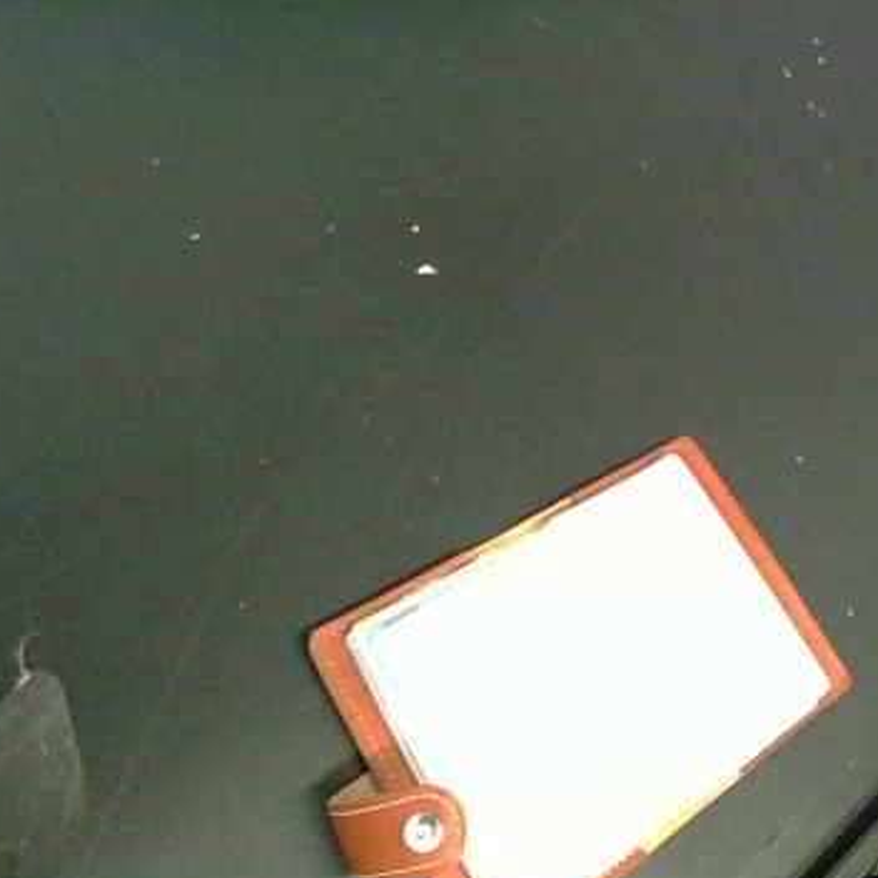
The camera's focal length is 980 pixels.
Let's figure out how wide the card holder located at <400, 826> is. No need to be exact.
Close to 10cm.
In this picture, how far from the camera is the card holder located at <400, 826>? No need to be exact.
Maybe 24cm.
